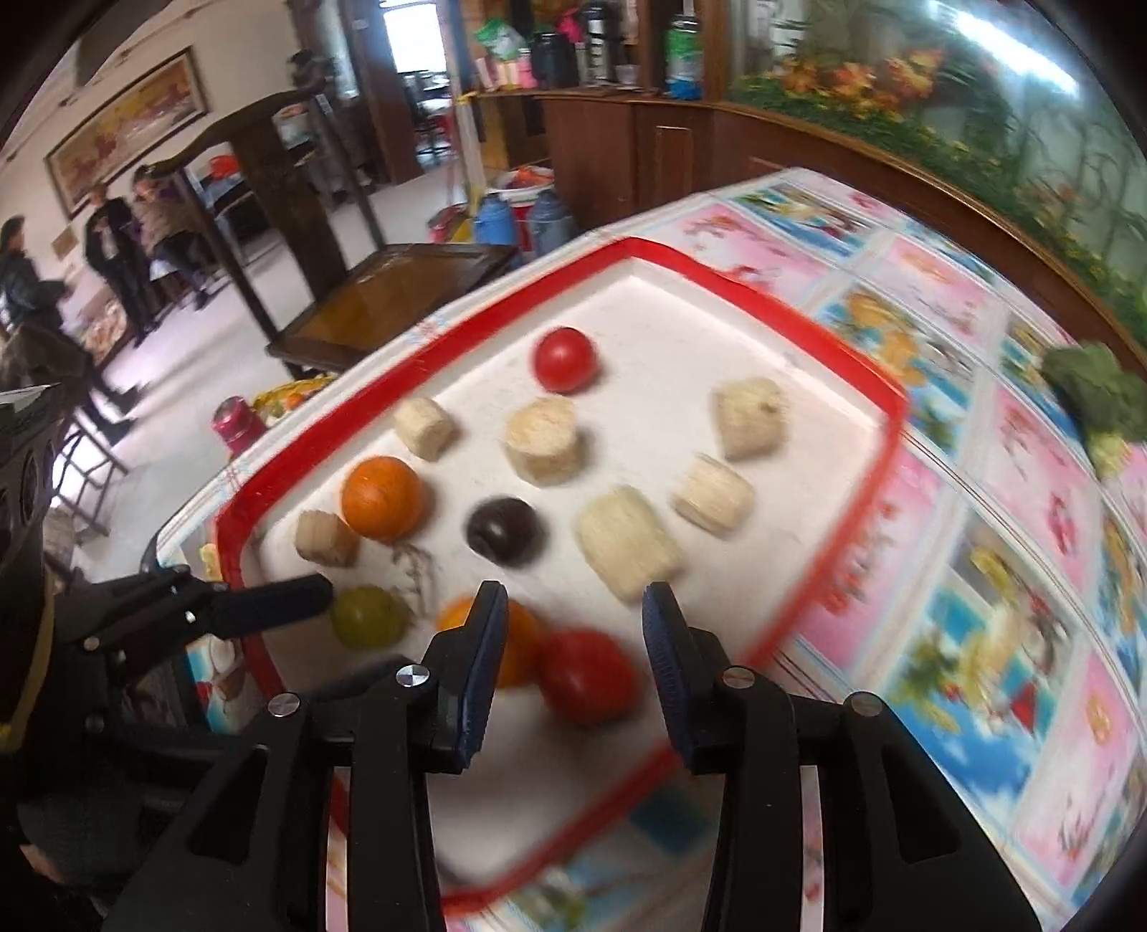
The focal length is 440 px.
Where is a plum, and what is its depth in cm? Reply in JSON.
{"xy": [504, 529], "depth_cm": 15.3}
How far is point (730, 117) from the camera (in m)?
0.868
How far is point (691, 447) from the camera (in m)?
0.192
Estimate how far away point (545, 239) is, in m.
1.382
